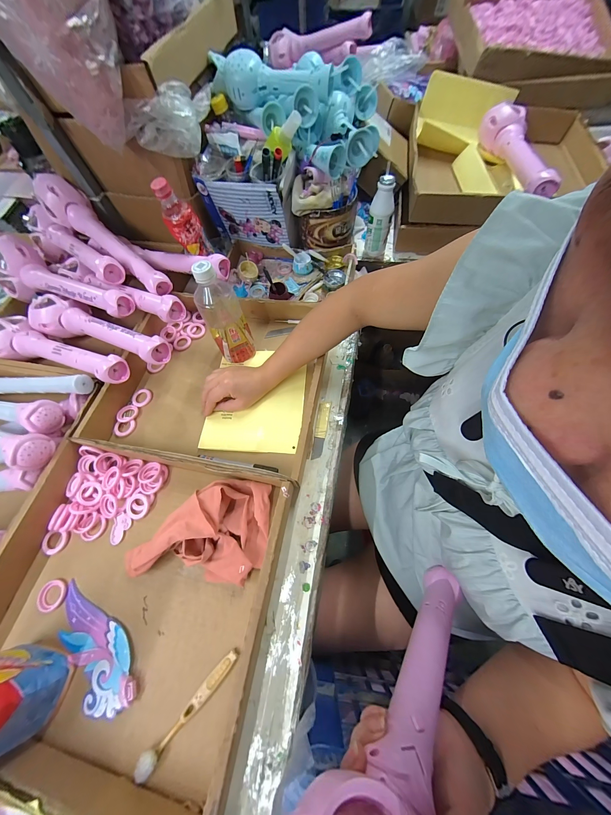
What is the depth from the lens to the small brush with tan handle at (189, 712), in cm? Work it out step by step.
Opposite edges: (235, 647), (133, 782)
Real span across the line of sight ≈ 19.5 cm
Span in the image = sqrt((235 - 133)^2 + (782 - 647)^2) = 169 px
Focal length ≈ 260 px
Distance from the camera = focal length * real span / span in the image = 260 * 19.5 / 169 = 30.0 cm
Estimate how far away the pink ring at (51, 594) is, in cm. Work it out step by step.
Opposite edges: (51, 580), (51, 612)
Real span across the line of sight ≈ 4.6 cm
Span in the image = 612 - 580 = 32 px
Distance from the camera = focal length * real span / span in the image = 260 * 4.6 / 32 = 37.4 cm
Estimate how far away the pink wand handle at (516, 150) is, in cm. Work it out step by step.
Opposite edges: (501, 102), (549, 197)
Real span across the line of sight ≈ 22.3 cm
Span in the image = sqrt((549 - 501)^2 + (197 - 102)^2) = 106 px
Distance from the camera = focal length * real span / span in the image = 260 * 22.3 / 106 = 54.7 cm
